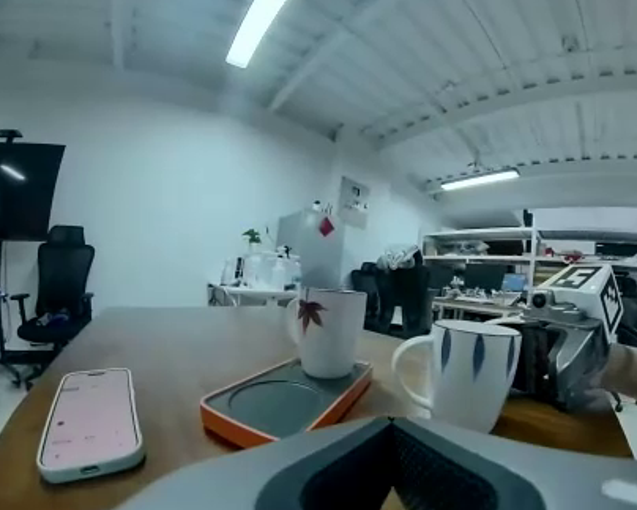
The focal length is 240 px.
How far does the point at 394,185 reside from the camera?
12.124ft

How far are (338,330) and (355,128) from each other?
3.631 meters

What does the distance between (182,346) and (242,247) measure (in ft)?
7.687

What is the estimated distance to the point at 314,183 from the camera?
311.6 centimetres

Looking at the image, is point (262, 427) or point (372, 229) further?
point (372, 229)

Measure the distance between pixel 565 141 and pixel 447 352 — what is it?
3740mm

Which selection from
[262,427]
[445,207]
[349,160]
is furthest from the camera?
[445,207]

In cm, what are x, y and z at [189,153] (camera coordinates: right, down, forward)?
(-132.2, -103.6, 240.3)

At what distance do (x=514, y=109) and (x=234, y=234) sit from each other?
123.89 inches

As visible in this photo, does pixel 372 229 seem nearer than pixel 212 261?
No

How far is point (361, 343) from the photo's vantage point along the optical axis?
18.75 inches

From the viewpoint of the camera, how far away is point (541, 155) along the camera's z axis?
2.386m

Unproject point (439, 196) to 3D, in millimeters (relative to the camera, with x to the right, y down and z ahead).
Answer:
(2304, -1242, 4339)

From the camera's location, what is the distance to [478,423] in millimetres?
128

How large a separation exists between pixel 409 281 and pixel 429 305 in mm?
295

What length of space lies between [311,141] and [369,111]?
0.824 metres

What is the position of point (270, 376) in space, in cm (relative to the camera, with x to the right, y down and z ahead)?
(-5.7, 12.7, 24.1)

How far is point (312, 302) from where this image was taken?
237mm

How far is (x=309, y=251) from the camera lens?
7.787ft

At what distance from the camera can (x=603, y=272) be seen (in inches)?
5.27

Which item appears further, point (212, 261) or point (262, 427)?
point (212, 261)

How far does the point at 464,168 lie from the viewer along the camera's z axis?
3428mm

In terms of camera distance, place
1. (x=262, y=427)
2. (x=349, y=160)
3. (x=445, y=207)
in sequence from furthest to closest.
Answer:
(x=445, y=207) > (x=349, y=160) > (x=262, y=427)
